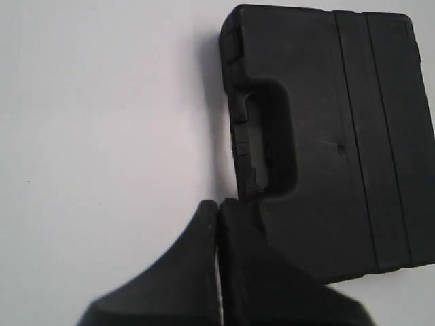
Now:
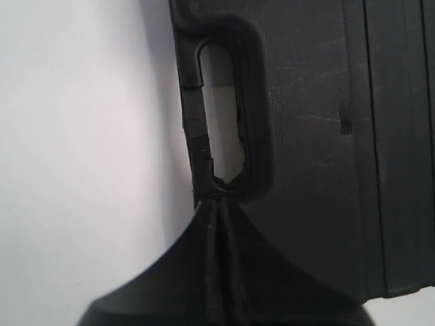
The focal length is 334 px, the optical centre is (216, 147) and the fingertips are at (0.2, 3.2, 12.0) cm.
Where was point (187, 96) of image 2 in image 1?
[237, 127]
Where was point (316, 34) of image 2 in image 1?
[320, 93]
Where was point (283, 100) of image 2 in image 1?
[301, 130]
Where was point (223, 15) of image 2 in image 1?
[264, 78]
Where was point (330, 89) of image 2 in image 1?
[330, 125]
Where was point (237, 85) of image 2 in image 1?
[264, 127]
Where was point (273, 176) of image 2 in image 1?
[297, 178]
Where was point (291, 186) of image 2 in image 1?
[309, 185]
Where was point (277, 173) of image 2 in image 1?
[300, 176]
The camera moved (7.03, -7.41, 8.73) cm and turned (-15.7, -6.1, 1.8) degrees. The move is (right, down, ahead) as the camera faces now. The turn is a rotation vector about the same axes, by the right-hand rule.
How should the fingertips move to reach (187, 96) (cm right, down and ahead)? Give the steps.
Same point in image 1: (237, 127)
Lens distortion: small
Corrected for the turn = (237, 127) rotated by (15.7, 6.1, -1.8) degrees = (273, 29)
Parallax in x = 273 - 187 = 86 px
Pixels from centre = 273 - 216 = 57 px
Depth = (focal length * move right - pixels from centre * move ahead) / parallax = (334 * 7.03 - 57 * 8.73) / 86 = (2348.02 - 497.61) / 86 = 1850.41 / 86 = 21.5 cm
Right of the camera = (x - centre x) * depth / focal length = (187 - 216) * 21.5 / 334 = -1.9 cm
Down from the camera = (y - centre y) * depth / focal length = (96 - 147) * 21.5 / 334 = -3.3 cm
From the fingertips = (right, down, depth) - fingertips = (-1.9, -3.3, 21.5) - (0.2, 3.2, 12.0) = (-2.1, -6.5, 9.5) cm
Between the fingers? no
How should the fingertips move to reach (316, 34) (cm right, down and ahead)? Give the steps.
Same point in image 1: (320, 93)
Lens distortion: small
Corrected for the turn = (320, 93) rotated by (15.7, 6.1, -1.8) degrees = (369, -17)
Parallax in x = 369 - 316 = 53 px
Pixels from centre = 369 - 216 = 153 px
Depth = (focal length * move right - pixels from centre * move ahead) / parallax = (334 * 7.03 - 153 * 8.73) / 53 = (2348.02 - 1335.69) / 53 = 1012.33 / 53 = 19.1 cm
Right of the camera = (x - centre x) * depth / focal length = (316 - 216) * 19.1 / 334 = 5.7 cm
Down from the camera = (y - centre y) * depth / focal length = (34 - 147) * 19.1 / 334 = -6.5 cm
From the fingertips = (right, down, depth) - fingertips = (5.7, -6.5, 19.1) - (0.2, 3.2, 12.0) = (5.5, -9.7, 7.1) cm
Between the fingers? no
